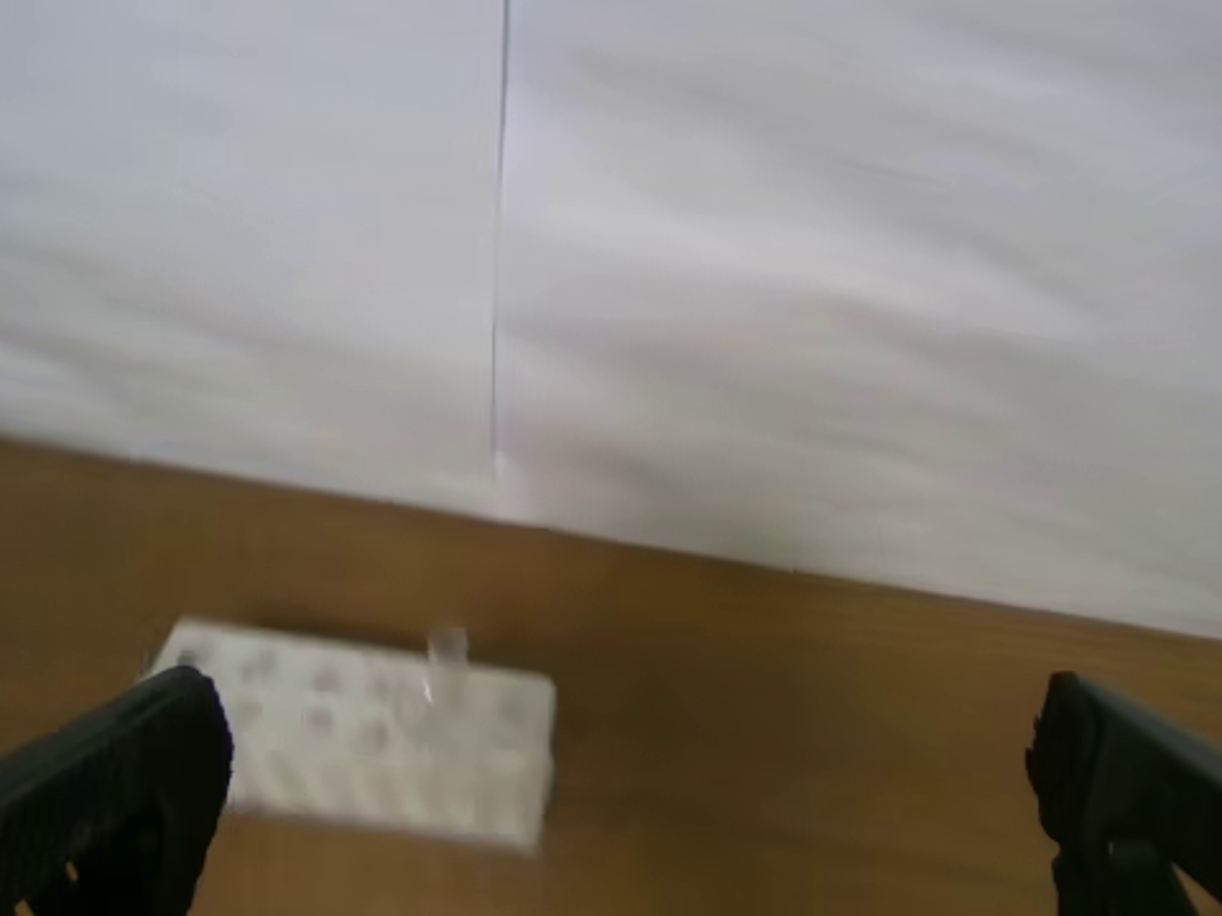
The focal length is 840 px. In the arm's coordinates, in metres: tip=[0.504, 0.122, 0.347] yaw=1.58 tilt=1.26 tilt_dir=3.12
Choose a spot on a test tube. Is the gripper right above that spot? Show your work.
Test tube: pixel (447, 654)
Where the gripper would land: below the picture
Gap right in the picture ≈ -0.058 m
Gap up in the picture ≈ 0.156 m
Picture right, in the arm's axes = (cos(yaw), sin(yaw)) = (cos(1.58), sin(1.58)) = (-0.009, 1.000)
Picture up, in the arm's axes = (-sin(yaw), cos(yaw)) = (-1.000, -0.009)
Move = gap right * picture right + gap up * picture up = -0.058 * (-0.009, 1.000) + 0.156 * (-1.000, -0.009) = (-0.155, -0.059) m
New position = tip + move = (0.504, 0.122) + (-0.155, -0.059) = (0.349, 0.063) m
Distance to move = sqrt((-0.155)^2 + (-0.059)^2) = 0.166 m
Lined up (within 0.02 m)? 0.166 >= 0.02, so no
